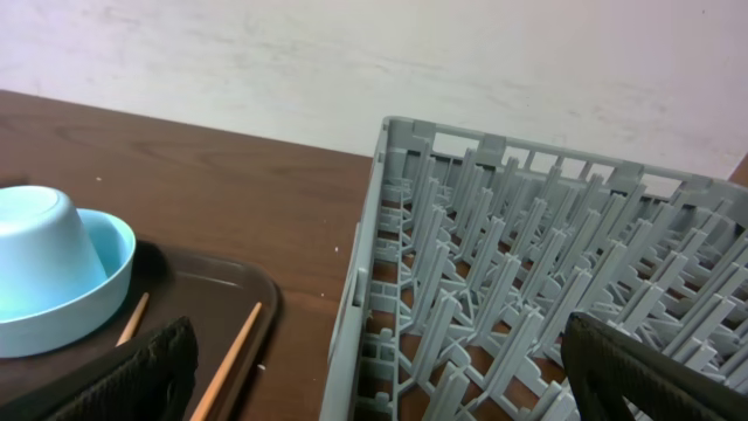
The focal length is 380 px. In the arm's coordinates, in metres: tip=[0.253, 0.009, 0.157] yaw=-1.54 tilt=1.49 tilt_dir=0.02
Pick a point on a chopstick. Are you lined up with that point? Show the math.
Chopstick: at (206, 401)
Spot straight below the gripper: below the image
Error right in the image ≈ -0.082 m
Error up in the image ≈ 0.080 m
Image right, in the arm's axes = (cos(yaw), sin(yaw)) = (cos(-1.54), sin(-1.54)) = (0.031, -1.000)
Image up, in the arm's axes = (-sin(yaw), cos(yaw)) = (1.000, 0.031)
Move = error right × image right + error up × image up = -0.082 × (0.031, -1.000) + 0.080 × (1.000, 0.031) = (0.077, 0.084) m
Goal = tip + move = (0.253, 0.009) + (0.077, 0.084) = (0.330, 0.093) m
Distance to move = √(0.077² + 0.084²) = 0.114 m
Lined up (within 0.02 m)? 0.114 ≥ 0.02, so no
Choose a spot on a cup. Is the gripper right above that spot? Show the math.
Cup: at (50, 263)
Spot straight below the gripper: below the image
Error right in the image ≈ -0.189 m
Error up in the image ≈ 0.121 m
Image right, in the arm's axes = (cos(yaw), sin(yaw)) = (cos(-1.54), sin(-1.54)) = (0.031, -1.000)
Image up, in the arm's axes = (-sin(yaw), cos(yaw)) = (1.000, 0.031)
Move = error right × image right + error up × image up = -0.189 × (0.031, -1.000) + 0.121 × (1.000, 0.031) = (0.115, 0.193) m
Goal = tip + move = (0.253, 0.009) + (0.115, 0.193) = (0.368, 0.202) m
Distance to move = √(0.115² + 0.193²) = 0.225 m
Lined up (within 0.02 m)? 0.225 ≥ 0.02, so no
